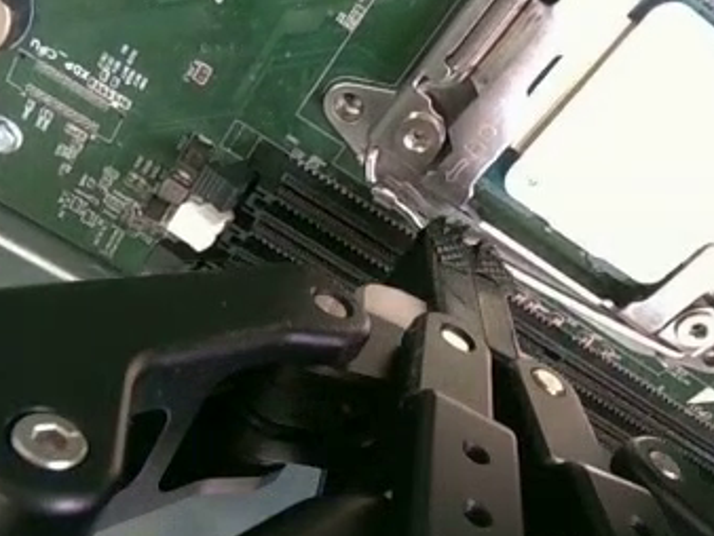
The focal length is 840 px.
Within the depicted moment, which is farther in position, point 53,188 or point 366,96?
point 53,188

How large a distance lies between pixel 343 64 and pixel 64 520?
0.339 ft

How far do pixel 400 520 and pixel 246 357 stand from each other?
2.9 cm

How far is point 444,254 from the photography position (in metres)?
0.144

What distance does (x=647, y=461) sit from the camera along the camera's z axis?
0.113 meters

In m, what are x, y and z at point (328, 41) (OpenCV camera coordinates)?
(-0.005, -0.039, 0.149)

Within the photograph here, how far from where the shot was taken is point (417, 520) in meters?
0.077

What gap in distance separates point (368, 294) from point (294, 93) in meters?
0.048

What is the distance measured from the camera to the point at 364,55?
150mm

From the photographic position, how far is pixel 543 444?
0.106 m

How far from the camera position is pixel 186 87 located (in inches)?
6.20

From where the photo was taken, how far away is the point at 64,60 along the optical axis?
0.158 metres

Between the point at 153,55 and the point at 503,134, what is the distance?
64 mm

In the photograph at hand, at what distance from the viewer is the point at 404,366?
112 millimetres

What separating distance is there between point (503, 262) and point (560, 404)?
0.052m

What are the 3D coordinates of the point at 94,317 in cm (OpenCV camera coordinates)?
(-2.7, 0.5, 8.8)

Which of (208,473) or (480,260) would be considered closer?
(208,473)

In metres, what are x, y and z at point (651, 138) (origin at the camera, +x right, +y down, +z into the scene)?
(0.050, -0.022, 0.141)

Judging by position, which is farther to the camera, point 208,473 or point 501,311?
point 501,311

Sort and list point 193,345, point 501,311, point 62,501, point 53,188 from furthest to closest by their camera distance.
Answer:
1. point 53,188
2. point 501,311
3. point 193,345
4. point 62,501

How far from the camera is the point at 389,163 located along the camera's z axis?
156 millimetres

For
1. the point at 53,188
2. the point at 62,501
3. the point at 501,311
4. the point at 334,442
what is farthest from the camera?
the point at 53,188

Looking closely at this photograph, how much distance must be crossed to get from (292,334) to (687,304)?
9.4cm
